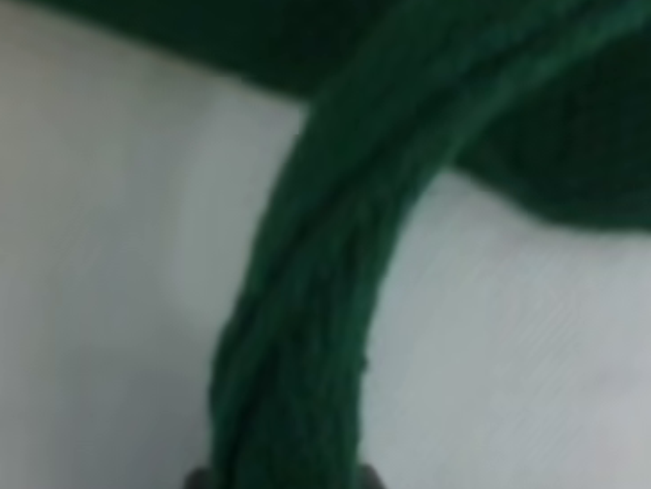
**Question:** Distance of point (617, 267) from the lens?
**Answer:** 14.1 cm

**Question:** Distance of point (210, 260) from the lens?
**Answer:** 13.7 cm

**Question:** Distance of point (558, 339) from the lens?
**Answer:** 14.4 cm

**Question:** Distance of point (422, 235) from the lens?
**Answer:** 13.9 cm

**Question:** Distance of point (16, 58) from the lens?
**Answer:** 12.8 cm

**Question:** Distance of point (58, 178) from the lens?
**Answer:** 13.3 cm

